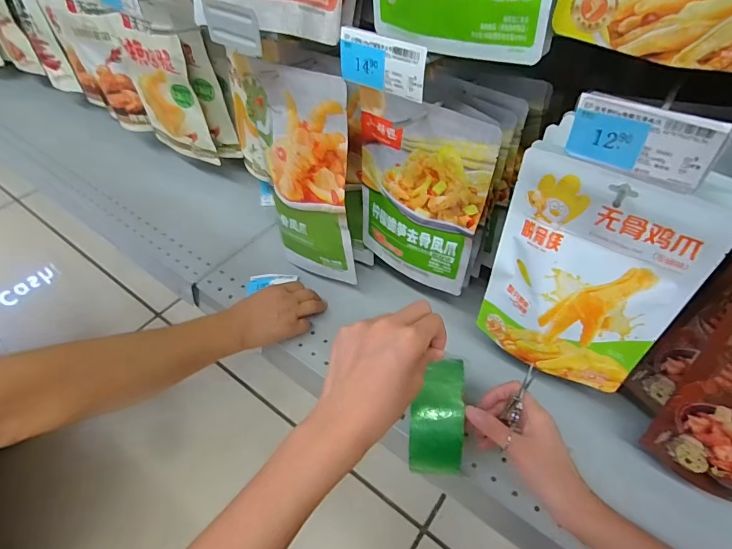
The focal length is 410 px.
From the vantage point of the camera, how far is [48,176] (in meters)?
0.952

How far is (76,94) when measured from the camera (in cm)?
110.7

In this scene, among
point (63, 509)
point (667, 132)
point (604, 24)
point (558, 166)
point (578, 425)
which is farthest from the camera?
point (63, 509)

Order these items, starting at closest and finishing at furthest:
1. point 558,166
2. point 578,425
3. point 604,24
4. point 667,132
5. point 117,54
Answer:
1. point 667,132
2. point 604,24
3. point 558,166
4. point 578,425
5. point 117,54

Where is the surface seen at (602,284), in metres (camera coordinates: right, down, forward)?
(0.219, 0.009, 0.367)

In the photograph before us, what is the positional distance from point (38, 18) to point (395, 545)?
4.064 ft

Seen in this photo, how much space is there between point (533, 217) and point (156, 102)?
2.362ft

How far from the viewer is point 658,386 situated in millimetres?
427

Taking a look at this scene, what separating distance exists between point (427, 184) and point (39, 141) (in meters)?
1.023

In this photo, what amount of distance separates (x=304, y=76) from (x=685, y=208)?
1.269ft

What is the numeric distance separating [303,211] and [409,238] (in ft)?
0.522

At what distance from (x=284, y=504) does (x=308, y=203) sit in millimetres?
399

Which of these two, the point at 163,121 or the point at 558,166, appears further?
the point at 163,121

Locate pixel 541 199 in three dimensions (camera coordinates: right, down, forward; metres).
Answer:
(0.160, -0.069, 0.364)

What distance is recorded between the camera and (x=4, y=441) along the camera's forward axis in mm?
343

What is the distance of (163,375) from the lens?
0.449m

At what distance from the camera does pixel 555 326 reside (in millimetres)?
415

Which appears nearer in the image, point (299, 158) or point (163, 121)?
point (299, 158)

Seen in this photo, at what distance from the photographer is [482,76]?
47.4cm

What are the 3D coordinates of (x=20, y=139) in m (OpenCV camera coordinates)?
(-0.827, -0.324, 1.042)

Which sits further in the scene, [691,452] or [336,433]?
[691,452]

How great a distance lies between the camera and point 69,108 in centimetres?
110.1

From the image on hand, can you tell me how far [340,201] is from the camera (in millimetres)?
514
